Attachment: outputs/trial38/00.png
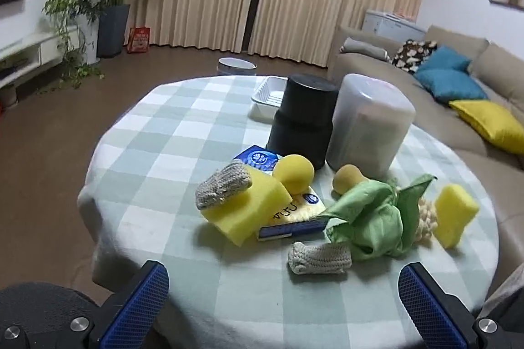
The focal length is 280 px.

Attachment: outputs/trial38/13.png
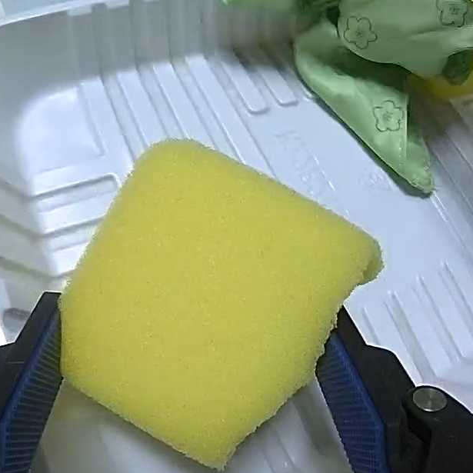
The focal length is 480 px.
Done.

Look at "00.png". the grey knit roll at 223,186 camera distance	234mm
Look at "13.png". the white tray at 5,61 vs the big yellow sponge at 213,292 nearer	The big yellow sponge
